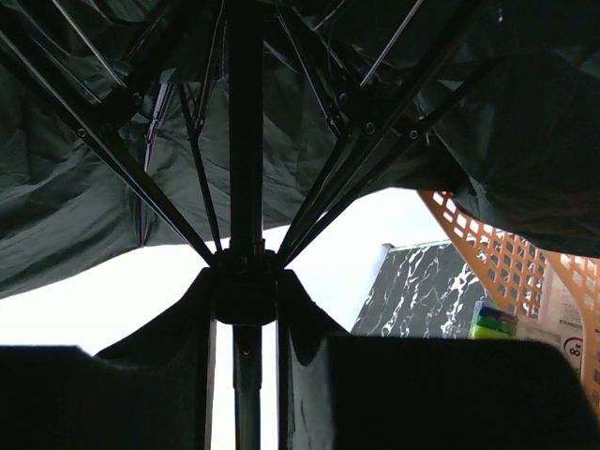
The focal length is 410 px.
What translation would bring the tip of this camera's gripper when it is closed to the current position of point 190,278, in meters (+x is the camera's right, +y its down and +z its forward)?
(-0.203, 0.090, 0.658)

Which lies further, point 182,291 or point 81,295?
point 182,291

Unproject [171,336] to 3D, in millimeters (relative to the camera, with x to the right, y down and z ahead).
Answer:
(-27, 23, 82)

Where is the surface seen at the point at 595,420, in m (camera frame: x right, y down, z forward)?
(0.023, 0.015, 0.032)

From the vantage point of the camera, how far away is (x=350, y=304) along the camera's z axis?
3.131 feet

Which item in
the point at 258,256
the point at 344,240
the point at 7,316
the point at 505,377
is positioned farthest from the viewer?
the point at 344,240

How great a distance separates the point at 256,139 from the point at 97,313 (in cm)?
72.8

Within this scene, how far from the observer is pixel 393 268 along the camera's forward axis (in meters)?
0.904

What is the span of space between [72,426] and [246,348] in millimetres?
94

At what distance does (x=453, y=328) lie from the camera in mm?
659

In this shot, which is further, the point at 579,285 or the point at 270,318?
the point at 579,285

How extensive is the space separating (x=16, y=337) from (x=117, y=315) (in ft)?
0.547

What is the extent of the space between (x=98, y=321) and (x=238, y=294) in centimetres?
70.5

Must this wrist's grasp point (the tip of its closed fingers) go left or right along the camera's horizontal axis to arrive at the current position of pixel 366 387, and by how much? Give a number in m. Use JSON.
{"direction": "right", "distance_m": 0.025}

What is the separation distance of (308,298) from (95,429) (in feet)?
0.229

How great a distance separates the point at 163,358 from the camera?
6.7cm

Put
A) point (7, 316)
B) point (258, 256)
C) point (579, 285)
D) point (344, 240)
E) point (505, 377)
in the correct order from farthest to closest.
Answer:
point (344, 240) → point (7, 316) → point (579, 285) → point (258, 256) → point (505, 377)

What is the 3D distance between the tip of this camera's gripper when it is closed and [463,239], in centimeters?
38.0

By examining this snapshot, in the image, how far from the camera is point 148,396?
5.5 cm

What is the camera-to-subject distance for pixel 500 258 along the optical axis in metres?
0.493

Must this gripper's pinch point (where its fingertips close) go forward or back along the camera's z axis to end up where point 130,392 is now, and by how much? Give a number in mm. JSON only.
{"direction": "back", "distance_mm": 100}

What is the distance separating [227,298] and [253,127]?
2.10 inches

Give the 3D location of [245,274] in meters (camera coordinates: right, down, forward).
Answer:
(-0.017, 0.015, 0.127)

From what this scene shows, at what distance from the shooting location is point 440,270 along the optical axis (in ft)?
2.547

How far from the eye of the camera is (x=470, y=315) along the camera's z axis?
25.51 inches

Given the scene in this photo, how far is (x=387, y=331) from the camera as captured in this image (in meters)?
0.787
